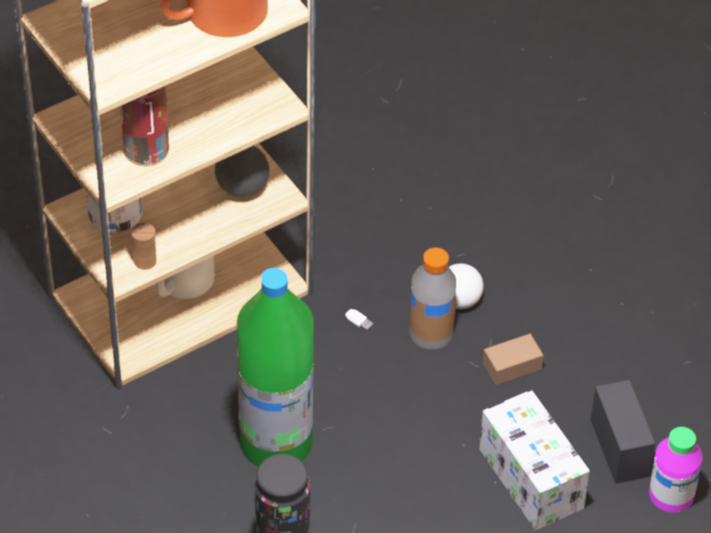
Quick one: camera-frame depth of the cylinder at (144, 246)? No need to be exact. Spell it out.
three hundred seven centimetres

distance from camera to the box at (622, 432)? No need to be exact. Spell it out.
three hundred nine centimetres

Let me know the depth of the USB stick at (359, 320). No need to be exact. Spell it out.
three hundred twenty-seven centimetres

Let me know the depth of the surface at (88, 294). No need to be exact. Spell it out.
three hundred twenty-nine centimetres

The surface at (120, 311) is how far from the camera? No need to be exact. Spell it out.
three hundred twenty-seven centimetres

